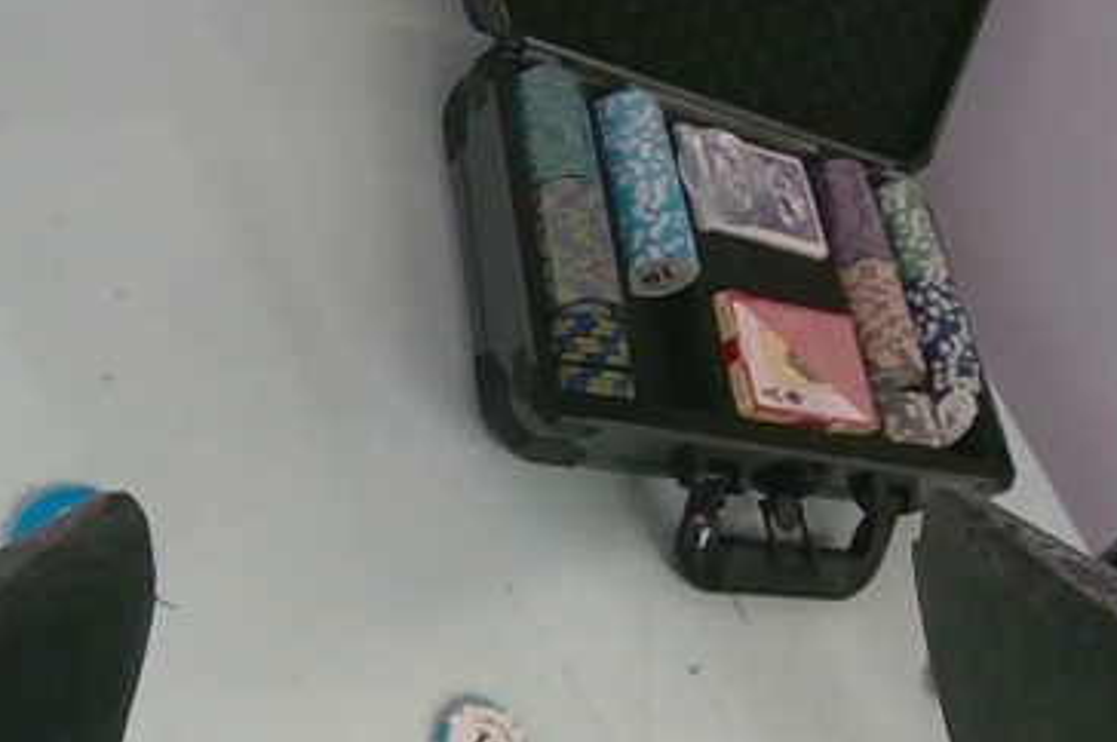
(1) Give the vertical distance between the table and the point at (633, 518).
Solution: 0.0 centimetres.
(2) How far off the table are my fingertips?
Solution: 34.5 centimetres.
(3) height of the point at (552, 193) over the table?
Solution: 5.9 centimetres.
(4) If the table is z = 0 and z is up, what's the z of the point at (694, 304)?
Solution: 5.0 centimetres.
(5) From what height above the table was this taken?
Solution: 45.9 centimetres.
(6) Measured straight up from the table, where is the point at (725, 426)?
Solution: 5.4 centimetres.
